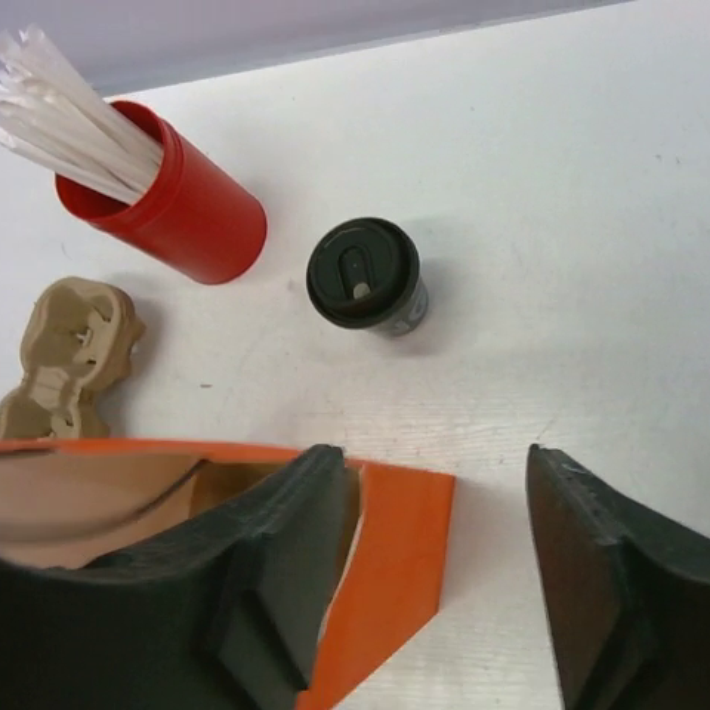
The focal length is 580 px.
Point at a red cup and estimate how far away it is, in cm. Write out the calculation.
Pixel: (197, 221)
Edge pixels: (134, 246), (203, 156)
Size in pixels = sqrt((203 - 134)^2 + (246 - 156)^2) = 113 px
Physical size ≈ 9.7 cm
Distance from the camera = focal length * physical size / size in pixels = 580 * 9.7 / 113 = 49.8 cm
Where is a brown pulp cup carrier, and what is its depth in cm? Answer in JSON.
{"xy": [82, 332], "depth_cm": 58.9}
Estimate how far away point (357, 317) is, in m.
0.443
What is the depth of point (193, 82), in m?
0.658
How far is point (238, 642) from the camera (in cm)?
6.9
